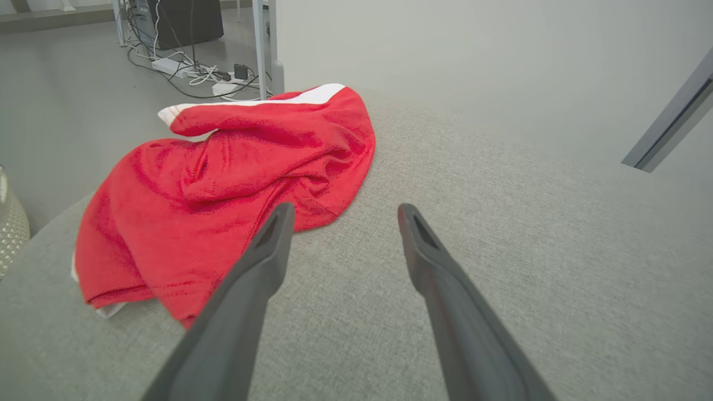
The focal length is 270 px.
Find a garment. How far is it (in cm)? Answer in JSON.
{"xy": [223, 189], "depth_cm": 18.4}
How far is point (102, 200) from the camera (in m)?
0.191
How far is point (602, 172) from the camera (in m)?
0.300
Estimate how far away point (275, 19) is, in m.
0.827
